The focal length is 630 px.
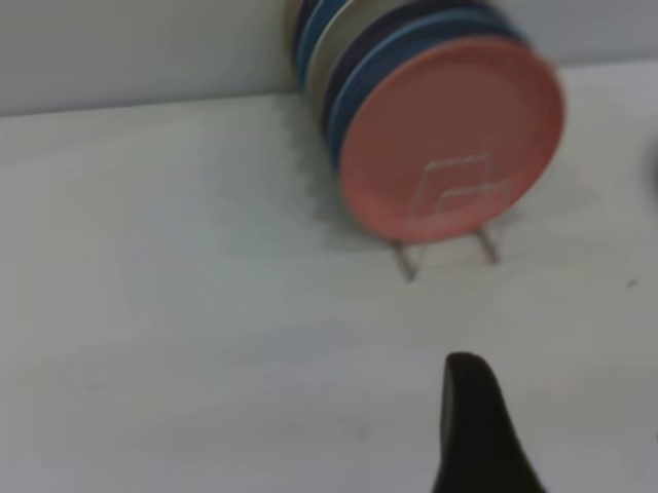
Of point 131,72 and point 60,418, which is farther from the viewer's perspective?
point 131,72

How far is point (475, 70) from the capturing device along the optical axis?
0.500 m

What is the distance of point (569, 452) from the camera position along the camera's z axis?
47.4 cm

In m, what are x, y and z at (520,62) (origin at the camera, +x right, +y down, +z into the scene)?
(0.144, -0.150, 0.495)

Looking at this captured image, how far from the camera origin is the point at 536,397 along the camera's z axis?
502 mm

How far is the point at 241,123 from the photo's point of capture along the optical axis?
0.708 m

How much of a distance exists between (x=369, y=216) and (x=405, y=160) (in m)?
0.058

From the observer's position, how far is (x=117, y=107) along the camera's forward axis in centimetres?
73.0

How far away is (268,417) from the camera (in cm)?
48.8

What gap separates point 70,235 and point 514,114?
0.421 meters

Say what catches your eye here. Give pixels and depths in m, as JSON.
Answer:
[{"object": "rack", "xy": [486, 244], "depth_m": 0.602}]

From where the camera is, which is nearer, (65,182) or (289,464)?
(289,464)

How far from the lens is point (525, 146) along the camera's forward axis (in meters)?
0.571

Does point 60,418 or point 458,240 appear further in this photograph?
point 458,240

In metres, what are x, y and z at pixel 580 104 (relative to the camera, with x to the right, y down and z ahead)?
(0.286, -0.176, 0.743)

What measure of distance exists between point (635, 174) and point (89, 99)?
23.68 inches

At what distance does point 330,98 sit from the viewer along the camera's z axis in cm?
51.6

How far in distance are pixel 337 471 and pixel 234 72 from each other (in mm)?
463
